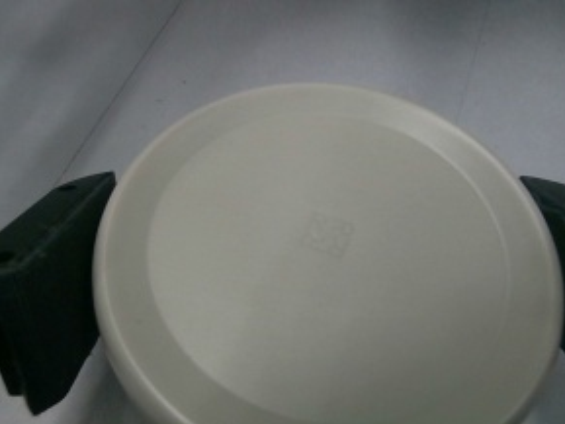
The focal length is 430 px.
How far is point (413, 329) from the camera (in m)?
0.069
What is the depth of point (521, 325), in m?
0.069
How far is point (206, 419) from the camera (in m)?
0.060
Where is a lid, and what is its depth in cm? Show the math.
Location: (327, 268)
Opposite edges: (94, 276), (560, 276)
Size in pixels = 560 - 94 = 466 px
Actual size ≈ 7.9 cm
Distance from the camera = focal length * actual size / size in pixels = 430 * 7.9 / 466 = 7.3 cm
